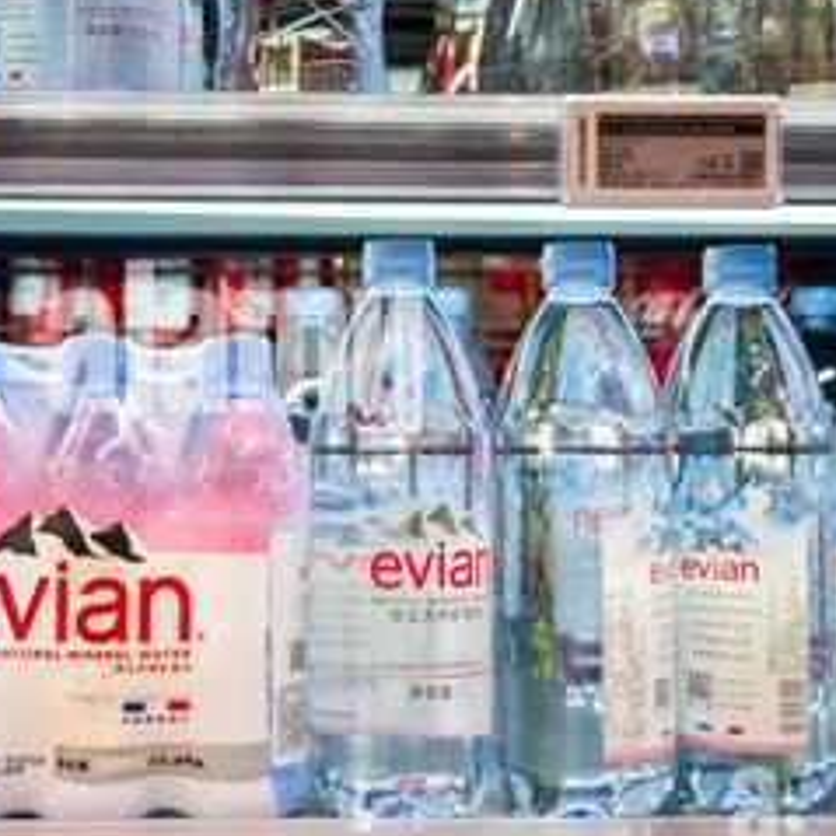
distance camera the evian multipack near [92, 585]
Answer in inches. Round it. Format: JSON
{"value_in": 41}

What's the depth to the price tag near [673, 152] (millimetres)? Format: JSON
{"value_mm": 1011}

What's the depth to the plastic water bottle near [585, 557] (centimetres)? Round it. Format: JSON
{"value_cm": 108}

